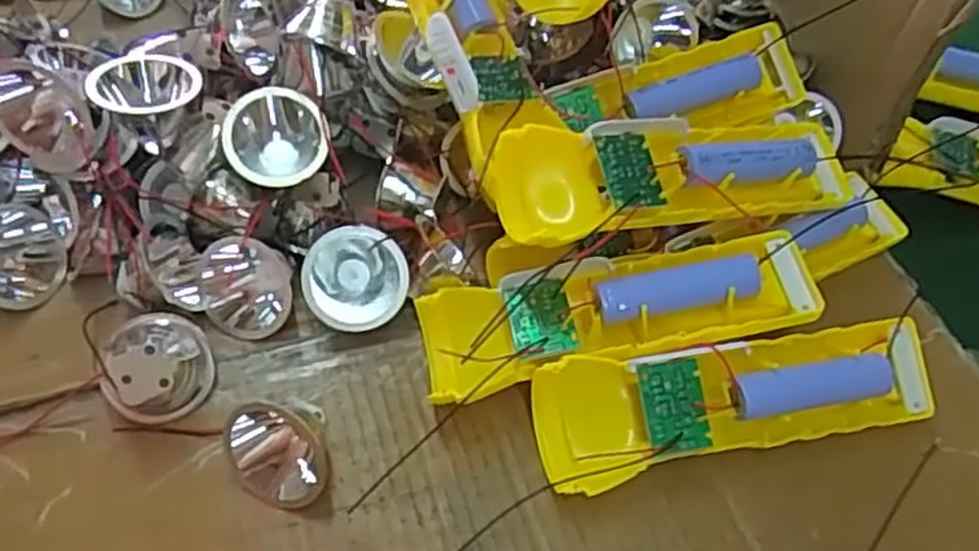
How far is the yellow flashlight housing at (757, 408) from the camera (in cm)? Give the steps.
Edges: (534, 435), (922, 346)
Real size ≈ 15.7 cm
Size in pixels = sqrt((922 - 534)^2 + (435 - 346)^2) = 398 px
Focal length ≈ 820 px
Depth = focal length * real size / size in pixels = 820 * 15.7 / 398 = 32.3 cm
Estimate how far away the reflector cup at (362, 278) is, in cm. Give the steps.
Edges: (300, 278), (410, 278)
Real size ≈ 4.8 cm
Size in pixels = 410 - 300 = 110 px
Depth = focal length * real size / size in pixels = 820 * 4.8 / 110 = 35.8 cm
